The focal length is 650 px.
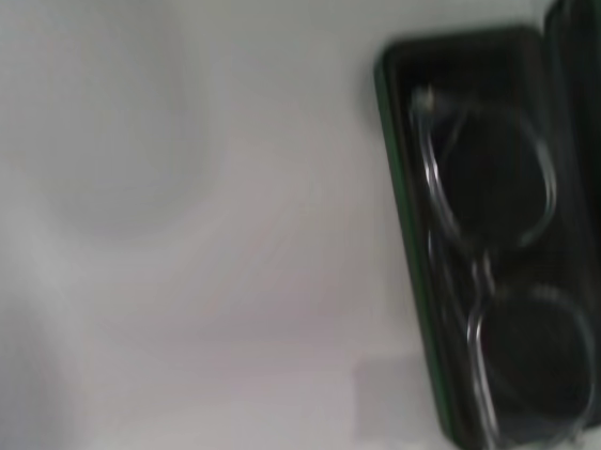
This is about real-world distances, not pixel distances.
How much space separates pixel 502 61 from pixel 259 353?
0.15 meters

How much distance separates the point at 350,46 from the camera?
0.863ft

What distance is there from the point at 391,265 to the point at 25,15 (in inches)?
6.65

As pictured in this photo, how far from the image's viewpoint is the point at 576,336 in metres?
0.26

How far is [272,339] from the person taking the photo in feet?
0.82

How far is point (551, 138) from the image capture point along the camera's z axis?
0.26 metres

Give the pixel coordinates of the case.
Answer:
[396, 186]

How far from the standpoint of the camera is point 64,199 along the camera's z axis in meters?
0.24

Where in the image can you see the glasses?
[477,277]

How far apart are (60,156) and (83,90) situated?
0.087 feet

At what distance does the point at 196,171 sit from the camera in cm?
25.1

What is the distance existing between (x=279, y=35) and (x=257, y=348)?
12.4cm

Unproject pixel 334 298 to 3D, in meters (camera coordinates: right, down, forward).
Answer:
(0.013, 0.029, 0.255)

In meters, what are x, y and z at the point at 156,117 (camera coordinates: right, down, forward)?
(-0.055, -0.042, 0.251)

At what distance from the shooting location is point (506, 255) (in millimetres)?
253

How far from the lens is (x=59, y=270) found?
24.2 centimetres
